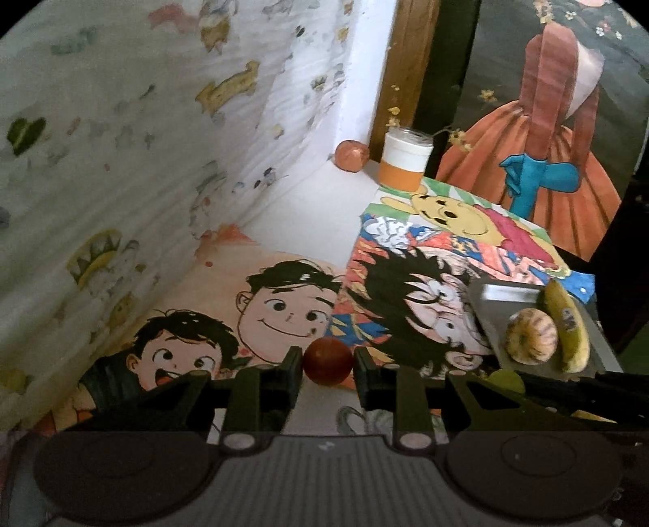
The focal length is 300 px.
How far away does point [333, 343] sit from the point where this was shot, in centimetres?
Approx. 15.4 centimetres.
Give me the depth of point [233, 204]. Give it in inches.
Approx. 10.2 inches.
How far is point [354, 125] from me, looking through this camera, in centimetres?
Approx. 55.9 centimetres.
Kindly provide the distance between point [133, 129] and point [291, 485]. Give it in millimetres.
Approx. 161 millimetres.
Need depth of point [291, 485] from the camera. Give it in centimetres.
Approx. 4.6 centimetres.
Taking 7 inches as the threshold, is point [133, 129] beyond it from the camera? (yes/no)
No.
